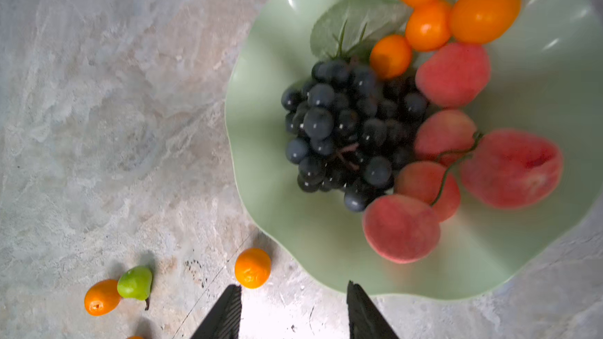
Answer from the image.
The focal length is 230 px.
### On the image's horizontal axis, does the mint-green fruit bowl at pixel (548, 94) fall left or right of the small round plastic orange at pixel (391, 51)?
right

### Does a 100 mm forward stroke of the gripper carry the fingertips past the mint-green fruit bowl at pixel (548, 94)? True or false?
true

